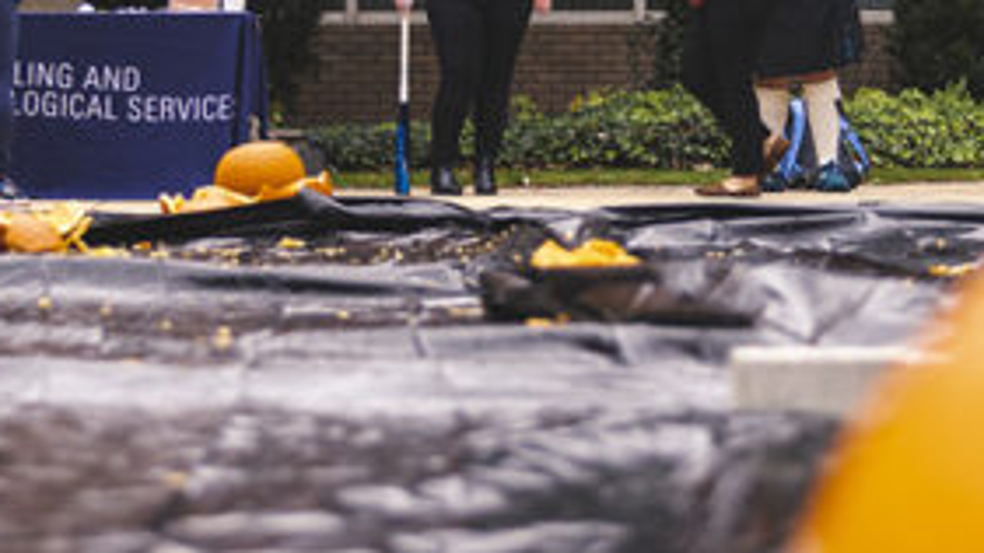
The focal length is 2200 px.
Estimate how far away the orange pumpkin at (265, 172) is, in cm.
875.0
